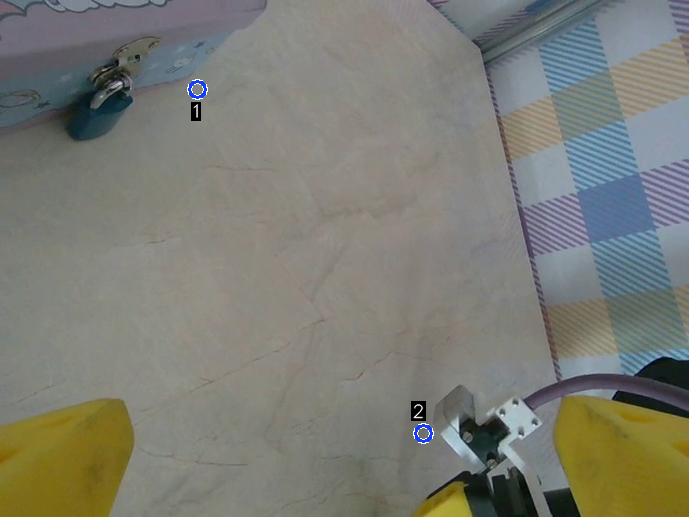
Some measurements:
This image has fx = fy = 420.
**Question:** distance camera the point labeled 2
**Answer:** Depth: 358 mm.

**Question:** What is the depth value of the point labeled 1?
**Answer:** About 266 mm.

